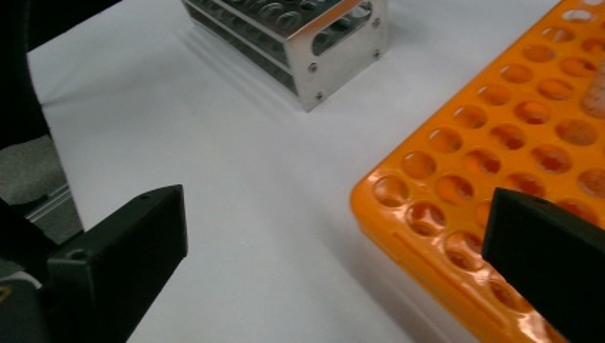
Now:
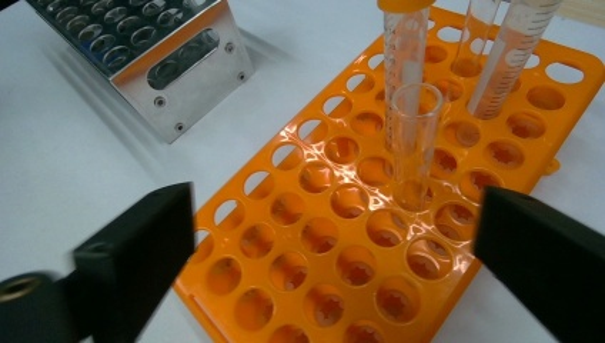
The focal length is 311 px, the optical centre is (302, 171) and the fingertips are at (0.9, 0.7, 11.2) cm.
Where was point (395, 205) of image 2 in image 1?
out of view
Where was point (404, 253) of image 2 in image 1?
out of view
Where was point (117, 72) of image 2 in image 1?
[294, 33]
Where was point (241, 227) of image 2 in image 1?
[437, 175]
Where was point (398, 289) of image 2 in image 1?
out of view
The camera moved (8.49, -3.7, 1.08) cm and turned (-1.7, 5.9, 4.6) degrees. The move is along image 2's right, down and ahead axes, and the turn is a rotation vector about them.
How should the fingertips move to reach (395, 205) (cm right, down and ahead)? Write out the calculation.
Match in image 1: out of view, so can't triangulate
Estimated depth ≈ 15.2 cm
Right of the camera = (x − centre x) × depth ÷ focal length = (395 − 302) × 15.2 ÷ 311 = 4.5 cm
Down from the camera = (y − centre y) × depth ÷ focal length = (205 − 171) × 15.2 ÷ 311 = 1.7 cm
From the fingertips = (right, down, depth) − fingertips = (4.5, 1.7, 15.2) − (0.9, 0.7, 11.2) = (3.6, 1.0, 4.0) cm
Between the fingers? no
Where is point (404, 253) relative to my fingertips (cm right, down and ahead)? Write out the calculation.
Match in image 1: out of view, so can't triangulate
Estimated depth ≈ 14.0 cm
Right of the camera = (x − centre x) × depth ÷ focal length = (404 − 302) × 14.0 ÷ 311 = 4.6 cm
Down from the camera = (y − centre y) × depth ÷ focal length = (253 − 171) × 14.0 ÷ 311 = 3.7 cm
From the fingertips = (right, down, depth) − fingertips = (4.6, 3.7, 14.0) − (0.9, 0.7, 11.2) = (3.7, 3.0, 2.8) cm
Between the fingers? no
